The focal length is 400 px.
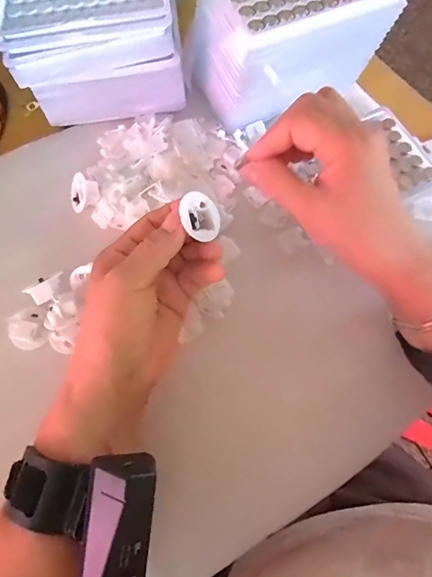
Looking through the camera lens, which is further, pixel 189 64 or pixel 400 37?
pixel 400 37

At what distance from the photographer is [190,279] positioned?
0.276 m

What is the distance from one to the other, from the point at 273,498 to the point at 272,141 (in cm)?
24.9

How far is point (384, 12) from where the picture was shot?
0.987ft

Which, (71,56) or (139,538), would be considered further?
(71,56)

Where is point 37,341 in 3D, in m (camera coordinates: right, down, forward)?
(-0.134, 0.040, 0.293)

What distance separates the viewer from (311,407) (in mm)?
324

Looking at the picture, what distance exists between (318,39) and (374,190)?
14.5 centimetres

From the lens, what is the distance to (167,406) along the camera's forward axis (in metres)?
0.299

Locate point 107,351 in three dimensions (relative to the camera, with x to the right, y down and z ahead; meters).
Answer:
(-0.062, 0.036, 0.226)

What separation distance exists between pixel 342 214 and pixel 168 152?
16.2cm

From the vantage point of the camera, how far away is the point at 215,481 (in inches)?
11.40

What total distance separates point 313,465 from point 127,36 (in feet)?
1.163

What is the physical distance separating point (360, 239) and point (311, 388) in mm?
137

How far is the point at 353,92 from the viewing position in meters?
0.375

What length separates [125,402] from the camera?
0.787ft

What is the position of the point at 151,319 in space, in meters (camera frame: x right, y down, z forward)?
(-0.040, 0.019, 0.244)

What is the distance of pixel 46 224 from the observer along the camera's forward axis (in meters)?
0.361

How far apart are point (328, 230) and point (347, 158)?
4.4 cm

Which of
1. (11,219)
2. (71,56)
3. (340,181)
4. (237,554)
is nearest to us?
(340,181)

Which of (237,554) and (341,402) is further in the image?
(341,402)

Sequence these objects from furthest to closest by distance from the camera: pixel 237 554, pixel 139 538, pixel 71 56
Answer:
pixel 71 56
pixel 237 554
pixel 139 538

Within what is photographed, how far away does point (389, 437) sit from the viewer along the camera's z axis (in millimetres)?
308
